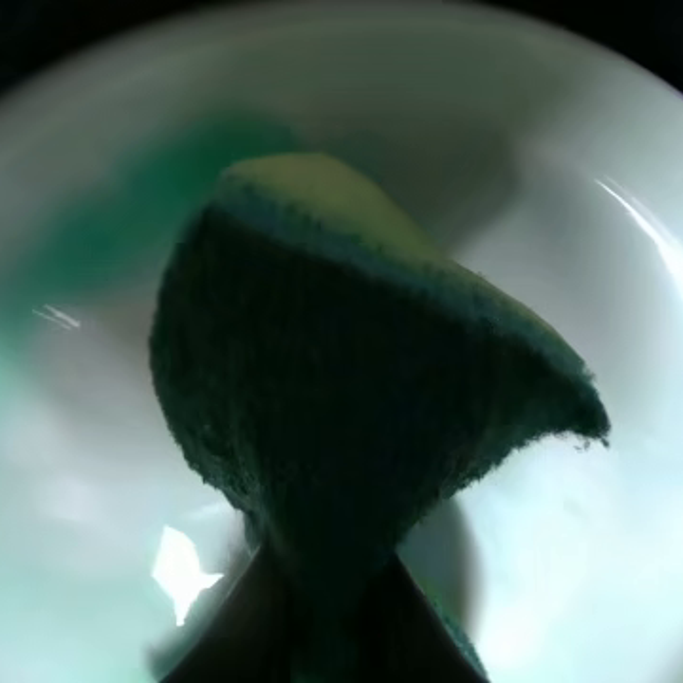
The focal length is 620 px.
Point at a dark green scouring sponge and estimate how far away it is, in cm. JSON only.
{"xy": [361, 376], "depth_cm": 7.7}
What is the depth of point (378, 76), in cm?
10.1
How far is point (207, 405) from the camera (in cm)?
8.6
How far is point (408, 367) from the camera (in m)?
0.076
